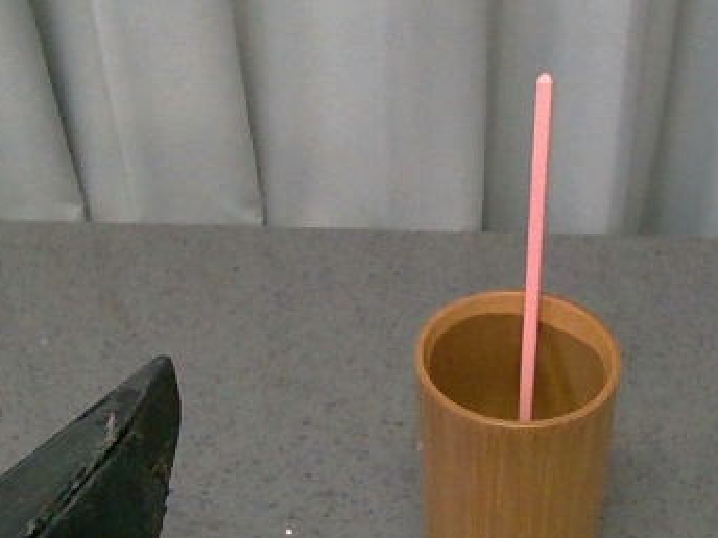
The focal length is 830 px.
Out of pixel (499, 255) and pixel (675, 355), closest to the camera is pixel (675, 355).
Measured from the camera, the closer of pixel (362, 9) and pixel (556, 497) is pixel (556, 497).
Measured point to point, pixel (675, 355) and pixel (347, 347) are 206 mm apart.
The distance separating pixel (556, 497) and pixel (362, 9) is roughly 353 mm.
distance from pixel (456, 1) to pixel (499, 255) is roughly 187 mm
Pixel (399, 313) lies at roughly 560 mm from the camera.
